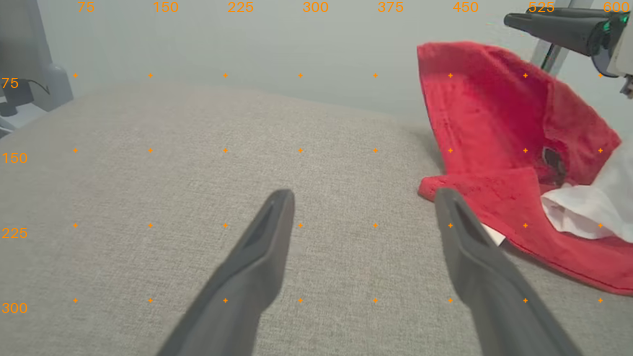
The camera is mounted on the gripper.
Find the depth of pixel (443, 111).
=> 34.8 cm
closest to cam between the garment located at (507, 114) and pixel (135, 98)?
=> the garment located at (507, 114)
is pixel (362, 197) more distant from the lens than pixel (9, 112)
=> no
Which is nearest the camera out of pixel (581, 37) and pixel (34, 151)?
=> pixel (581, 37)
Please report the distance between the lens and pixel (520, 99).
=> 31.9 cm
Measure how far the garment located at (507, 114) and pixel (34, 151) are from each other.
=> 42.4 cm
